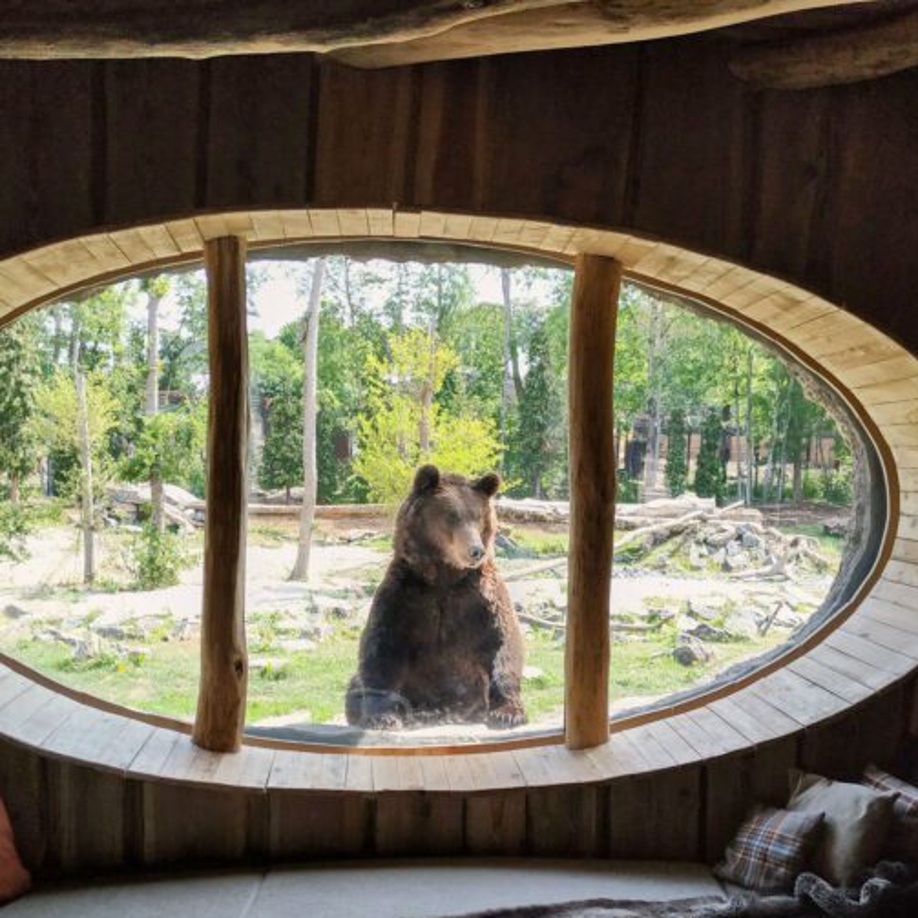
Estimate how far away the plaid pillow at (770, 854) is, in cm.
225.6
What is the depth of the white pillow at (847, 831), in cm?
216.5
